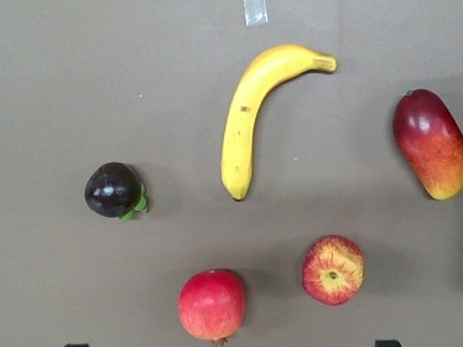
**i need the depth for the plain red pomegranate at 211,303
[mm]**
525 mm or so.

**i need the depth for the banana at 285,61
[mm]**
505 mm or so.

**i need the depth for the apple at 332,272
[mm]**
508 mm or so.

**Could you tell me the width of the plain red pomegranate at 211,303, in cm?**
Close to 7.3 cm.

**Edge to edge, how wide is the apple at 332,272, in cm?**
My estimate is 6.5 cm.

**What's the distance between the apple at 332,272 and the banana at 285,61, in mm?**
Approximately 228 mm.

